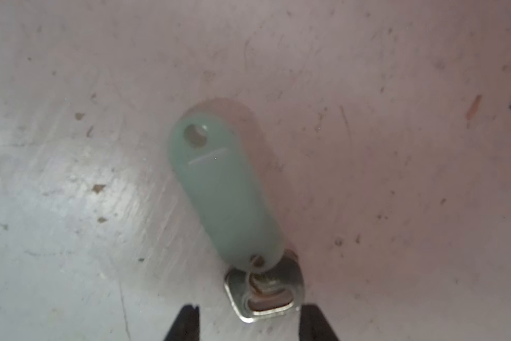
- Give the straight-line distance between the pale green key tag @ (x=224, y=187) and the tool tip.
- 0.035 m
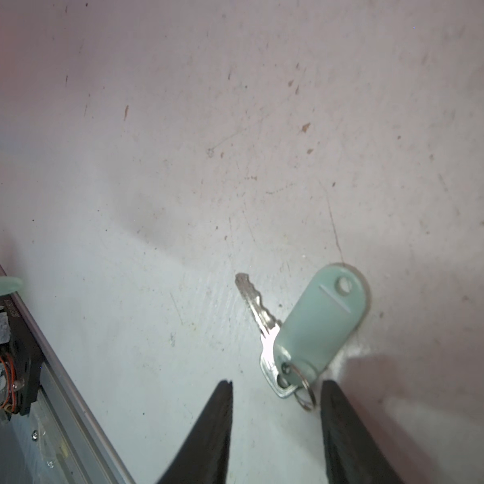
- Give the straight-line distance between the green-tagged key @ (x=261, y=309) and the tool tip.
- 0.035 m
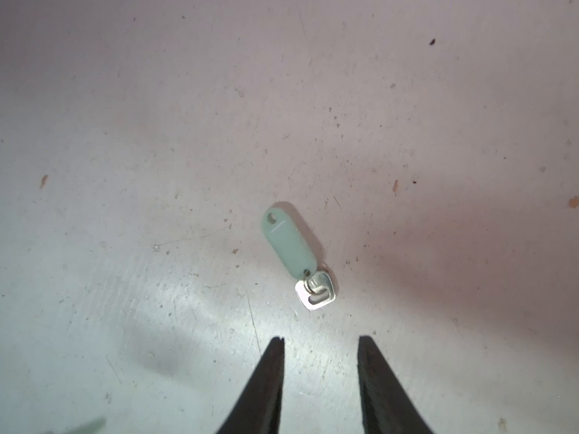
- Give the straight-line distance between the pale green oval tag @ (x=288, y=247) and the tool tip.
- 0.081 m
